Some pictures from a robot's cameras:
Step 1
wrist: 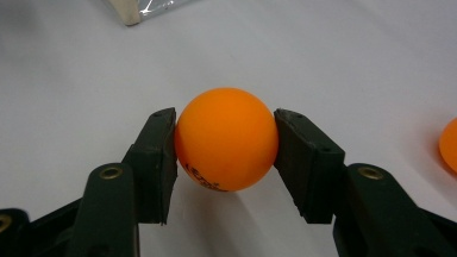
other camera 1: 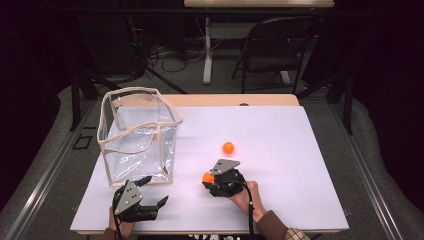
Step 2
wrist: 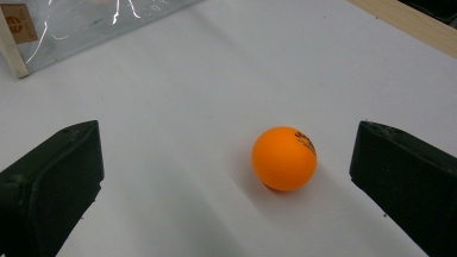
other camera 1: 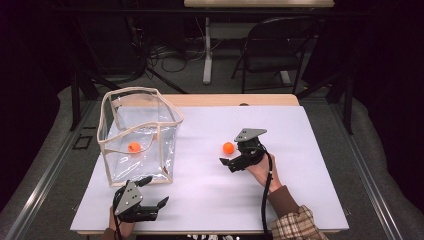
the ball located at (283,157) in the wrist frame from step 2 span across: 1.5 inches
